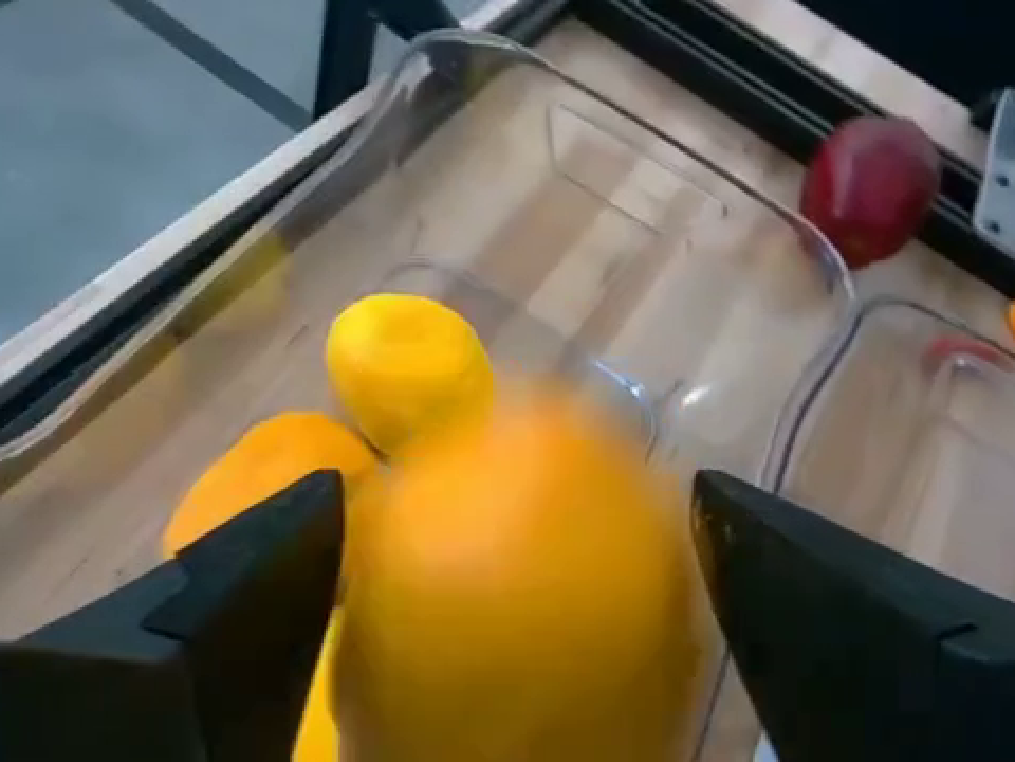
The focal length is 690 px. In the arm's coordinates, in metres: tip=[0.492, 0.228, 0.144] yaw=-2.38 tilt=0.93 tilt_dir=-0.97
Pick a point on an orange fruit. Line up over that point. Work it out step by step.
Orange fruit: at (527, 559)
Where the gripper would land: (403, 670)
Offset right in the image ≈ -0.004 m
Offset up in the image ≈ -0.013 m (measured parallel to the ground, though from here the point appears above the landing spot)
Image right, in the arm's axes = (cos(yaw), sin(yaw)) = (cos(-2.38), sin(-2.38)) = (-0.724, -0.690)
Image up, in the arm's axes = (-sin(yaw), cos(yaw)) = (0.690, -0.724)
Move = offset right * image right + offset up * image up = -0.004 * (-0.724, -0.690) + (-0.013) * (0.690, -0.724) = (-0.006, 0.012) m
Goal = tip + move = (0.492, 0.228) + (-0.006, 0.012) = (0.486, 0.240) m
Distance to move = sqrt((-0.006)^2 + 0.012^2) = 0.013 m
Already lined up (within 0.02 m)? 0.013 < 0.02, so yes
